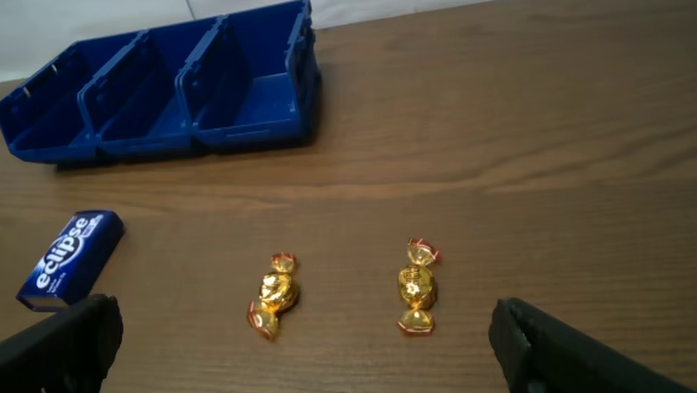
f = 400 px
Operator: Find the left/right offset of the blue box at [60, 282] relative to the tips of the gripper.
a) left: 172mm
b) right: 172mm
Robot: a
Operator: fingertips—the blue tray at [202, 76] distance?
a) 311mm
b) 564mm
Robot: a
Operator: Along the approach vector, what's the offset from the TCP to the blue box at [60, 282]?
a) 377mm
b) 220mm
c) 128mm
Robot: c
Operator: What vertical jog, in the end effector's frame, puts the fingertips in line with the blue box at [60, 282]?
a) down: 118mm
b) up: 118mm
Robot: a
